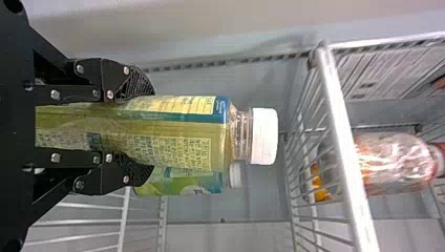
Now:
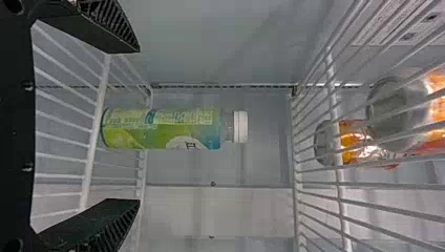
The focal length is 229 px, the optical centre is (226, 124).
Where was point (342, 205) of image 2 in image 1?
[315, 235]
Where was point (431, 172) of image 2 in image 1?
[419, 201]
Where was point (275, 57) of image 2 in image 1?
hidden
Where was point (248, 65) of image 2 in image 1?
hidden
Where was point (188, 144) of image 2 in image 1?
[196, 191]
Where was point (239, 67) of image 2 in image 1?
hidden
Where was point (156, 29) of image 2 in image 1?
hidden
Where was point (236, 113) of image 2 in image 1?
[231, 165]
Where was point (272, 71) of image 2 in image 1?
hidden
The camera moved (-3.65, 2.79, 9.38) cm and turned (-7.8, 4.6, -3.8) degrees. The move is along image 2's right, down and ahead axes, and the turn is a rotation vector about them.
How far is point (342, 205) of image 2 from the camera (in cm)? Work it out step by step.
In image 1: (315, 235)
Lens distortion: small
With the camera's turn undone = (315, 235) rotated by (7.8, -4.6, 3.8) degrees = (284, 201)
Disparity in x = 284 - 342 = -58 px
Pixels from centre = 284 - 226 = 58 px
Depth = (focal length × move right - pixels from centre × move ahead) / disparity = (229 × (-3.65) - 58 × 9.38) / (-58) = (-835.85 - 544.04) / (-58) = -1379.89 / (-58) = 23.8 cm
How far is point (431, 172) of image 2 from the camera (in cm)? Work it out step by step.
In image 1: (419, 201)
Lens distortion: small
With the camera's turn undone = (419, 201) rotated by (7.8, -4.6, 3.8) degrees = (379, 175)
Disparity in x = 379 - 431 = -52 px
Pixels from centre = 379 - 226 = 153 px
Depth = (focal length × move right - pixels from centre × move ahead) / disparity = (229 × (-3.65) - 153 × 9.38) / (-52) = (-835.85 - 1435.14) / (-52) = -2270.99 / (-52) = 43.7 cm
